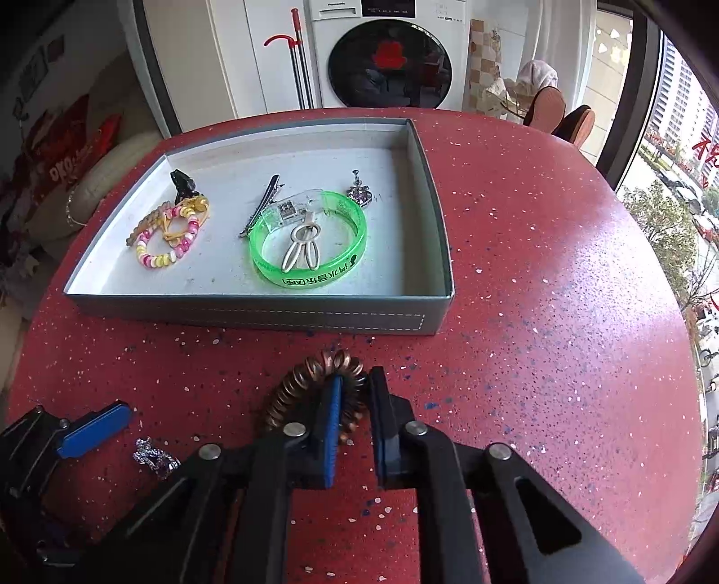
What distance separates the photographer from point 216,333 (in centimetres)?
15.2

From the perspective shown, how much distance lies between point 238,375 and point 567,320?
0.204 m

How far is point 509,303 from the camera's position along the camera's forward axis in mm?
150

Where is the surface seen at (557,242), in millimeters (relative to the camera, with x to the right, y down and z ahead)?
(167, -52, 175)

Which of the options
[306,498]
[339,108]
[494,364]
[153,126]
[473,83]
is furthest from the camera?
[473,83]

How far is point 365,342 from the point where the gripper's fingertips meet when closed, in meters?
0.024

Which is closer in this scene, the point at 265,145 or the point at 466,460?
the point at 466,460

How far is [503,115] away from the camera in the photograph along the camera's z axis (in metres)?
0.686

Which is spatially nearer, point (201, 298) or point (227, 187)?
point (201, 298)

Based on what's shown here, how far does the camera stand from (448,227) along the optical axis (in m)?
0.186

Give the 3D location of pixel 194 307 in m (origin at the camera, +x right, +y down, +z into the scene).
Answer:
(-0.084, 0.001, 0.132)

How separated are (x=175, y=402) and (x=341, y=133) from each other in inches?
10.62

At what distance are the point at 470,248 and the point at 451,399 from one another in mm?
105

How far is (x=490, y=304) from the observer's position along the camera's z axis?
15.1 centimetres

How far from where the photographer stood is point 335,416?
0.290 ft

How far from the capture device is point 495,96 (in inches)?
25.23

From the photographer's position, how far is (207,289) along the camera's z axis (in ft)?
0.544

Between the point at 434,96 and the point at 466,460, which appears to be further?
the point at 434,96

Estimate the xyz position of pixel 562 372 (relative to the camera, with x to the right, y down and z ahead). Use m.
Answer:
(0.123, 0.038, 0.124)

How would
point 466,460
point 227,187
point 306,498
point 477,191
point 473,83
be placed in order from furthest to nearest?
point 473,83, point 227,187, point 477,191, point 306,498, point 466,460

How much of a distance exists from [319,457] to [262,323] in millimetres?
88

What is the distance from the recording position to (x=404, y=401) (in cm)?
9.7

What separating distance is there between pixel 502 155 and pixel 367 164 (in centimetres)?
16.5

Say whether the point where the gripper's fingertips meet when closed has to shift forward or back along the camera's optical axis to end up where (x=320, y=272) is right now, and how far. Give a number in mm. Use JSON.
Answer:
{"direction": "forward", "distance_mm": 20}

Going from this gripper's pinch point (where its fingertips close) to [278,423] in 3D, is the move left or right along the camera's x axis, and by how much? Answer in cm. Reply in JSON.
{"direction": "left", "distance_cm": 3.5}

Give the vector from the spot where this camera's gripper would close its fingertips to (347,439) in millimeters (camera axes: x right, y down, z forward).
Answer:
(-3, 25, -11)

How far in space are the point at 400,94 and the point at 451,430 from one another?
48.12 inches
